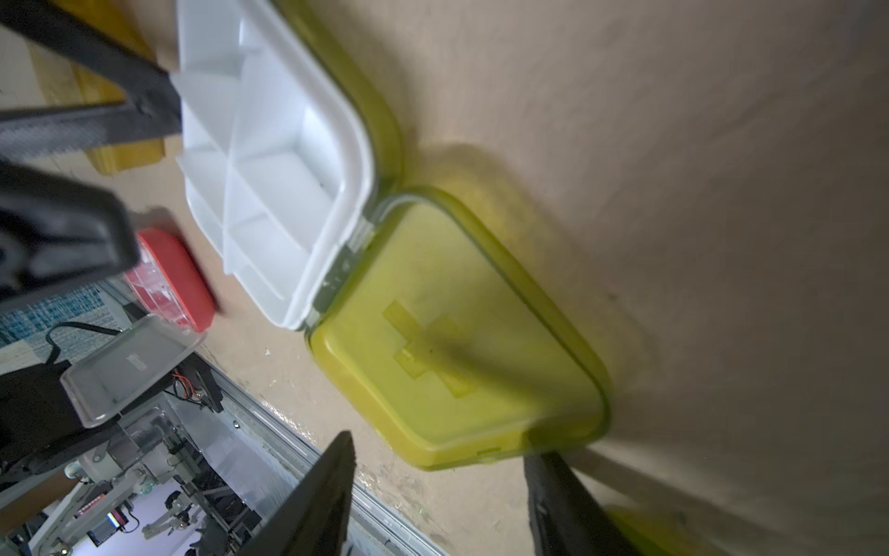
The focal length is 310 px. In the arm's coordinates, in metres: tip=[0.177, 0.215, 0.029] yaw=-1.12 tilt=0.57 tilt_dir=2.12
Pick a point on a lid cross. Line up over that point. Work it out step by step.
Lid cross: at (429, 354)
Spot straight below the gripper: (471, 405)
Gap right in the picture: about -0.013 m
Gap up in the picture: about 0.022 m
Picture right, in the arm's axes = (cos(yaw), sin(yaw)) = (cos(-1.12), sin(-1.12)) = (0.436, -0.900)
Picture up, in the arm's axes = (-sin(yaw), cos(yaw)) = (0.900, 0.436)
Move = gap right * picture right + gap up * picture up = -0.013 * (0.436, -0.900) + 0.022 * (0.900, 0.436) = (0.014, 0.021) m
New position = tip + move = (0.177, 0.215) + (0.014, 0.021) = (0.191, 0.236) m
Distance to move = sqrt(0.014^2 + 0.021^2) = 0.025 m
Already lined up (within 0.02 m)? 0.025 >= 0.02, so no
